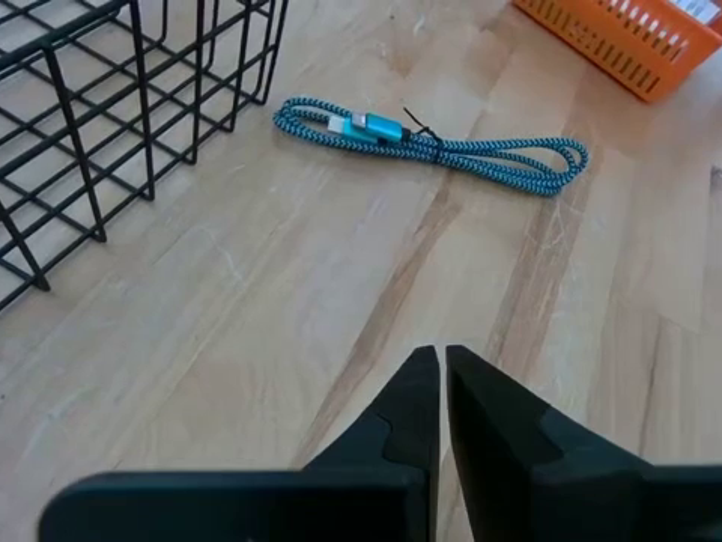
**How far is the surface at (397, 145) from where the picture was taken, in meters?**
0.239 m

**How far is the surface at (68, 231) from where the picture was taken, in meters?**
0.193 m

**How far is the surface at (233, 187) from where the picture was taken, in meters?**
0.217 m

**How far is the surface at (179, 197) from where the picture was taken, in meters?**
0.210 m

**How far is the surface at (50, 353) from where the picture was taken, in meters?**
0.169 m

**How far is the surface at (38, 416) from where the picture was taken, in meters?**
0.158 m

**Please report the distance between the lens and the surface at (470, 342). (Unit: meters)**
0.198 m

